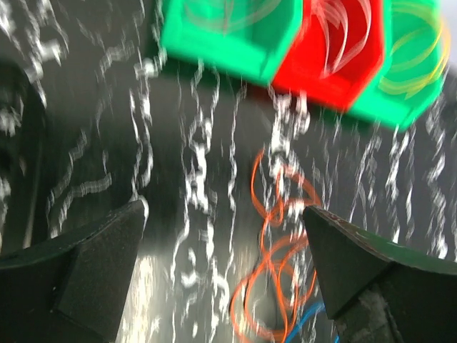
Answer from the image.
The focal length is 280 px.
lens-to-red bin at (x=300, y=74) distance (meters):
0.304
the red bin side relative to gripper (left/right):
right
